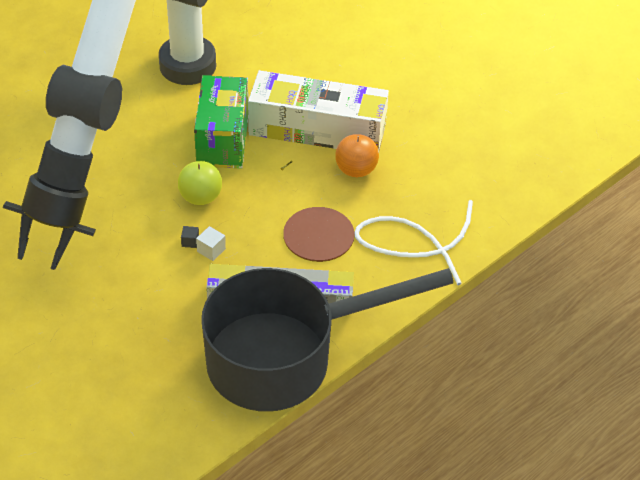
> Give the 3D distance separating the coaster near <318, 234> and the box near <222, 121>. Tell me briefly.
Best guess: 0.23 m.
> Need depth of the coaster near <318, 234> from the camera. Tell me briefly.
About 2.07 m from the camera.
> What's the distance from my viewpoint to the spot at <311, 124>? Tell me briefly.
2.17 m or so.
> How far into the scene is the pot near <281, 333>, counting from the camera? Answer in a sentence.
The depth is 1.95 m.
